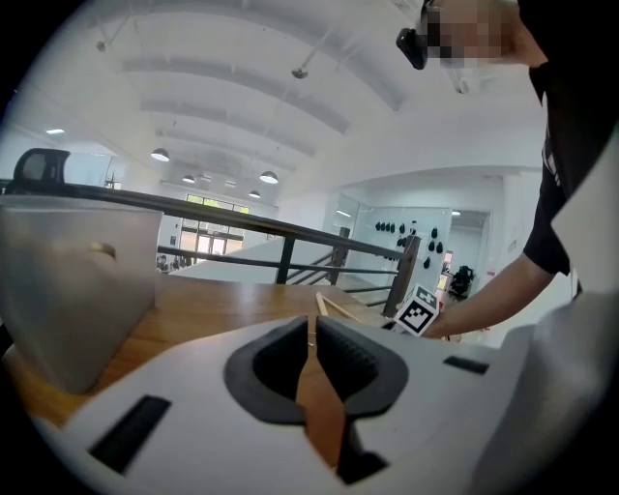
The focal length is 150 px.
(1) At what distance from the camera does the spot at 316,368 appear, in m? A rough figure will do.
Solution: 0.24 m
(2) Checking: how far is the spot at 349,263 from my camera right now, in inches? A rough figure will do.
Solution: 198 in
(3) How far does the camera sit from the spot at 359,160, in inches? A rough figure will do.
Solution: 103 in
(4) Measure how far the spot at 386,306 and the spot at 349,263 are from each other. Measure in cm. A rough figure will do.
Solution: 342 cm
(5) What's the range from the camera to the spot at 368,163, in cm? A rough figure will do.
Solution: 237 cm
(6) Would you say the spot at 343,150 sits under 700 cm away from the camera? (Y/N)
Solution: Y
